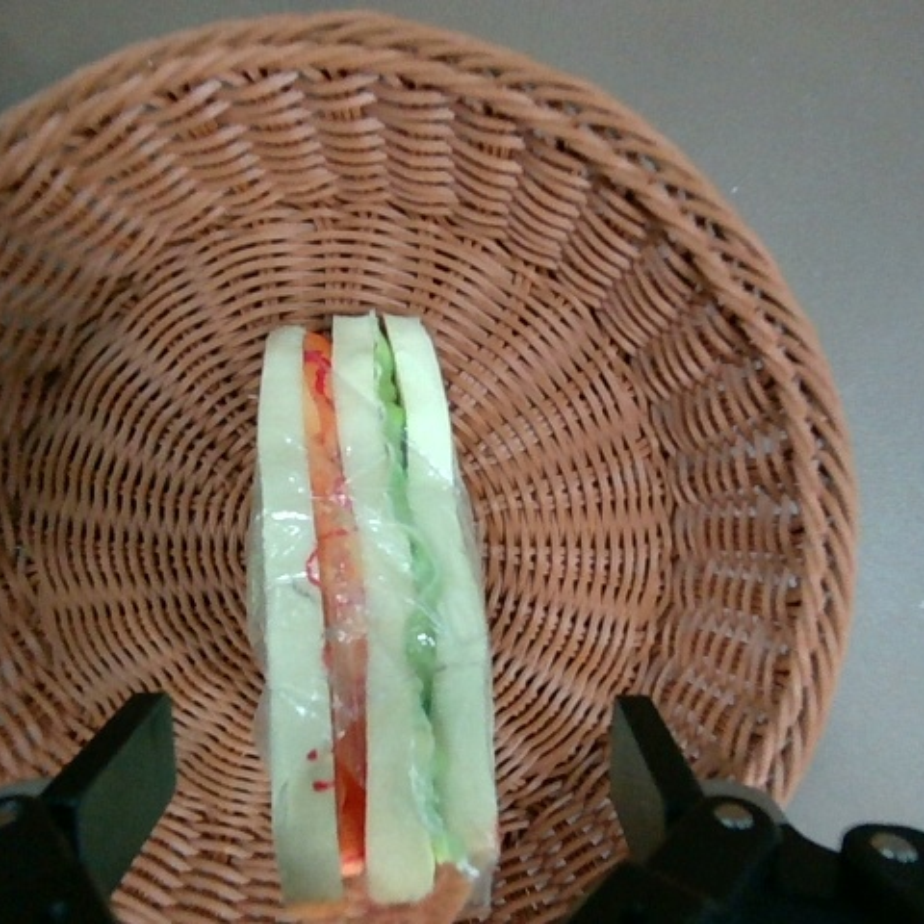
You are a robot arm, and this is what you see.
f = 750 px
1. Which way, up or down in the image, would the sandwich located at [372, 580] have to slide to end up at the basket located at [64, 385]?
Up.
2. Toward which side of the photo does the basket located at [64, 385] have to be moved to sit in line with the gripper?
Right.
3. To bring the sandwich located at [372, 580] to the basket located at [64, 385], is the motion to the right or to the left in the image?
Left.
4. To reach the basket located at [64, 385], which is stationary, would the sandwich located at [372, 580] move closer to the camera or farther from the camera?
Farther.
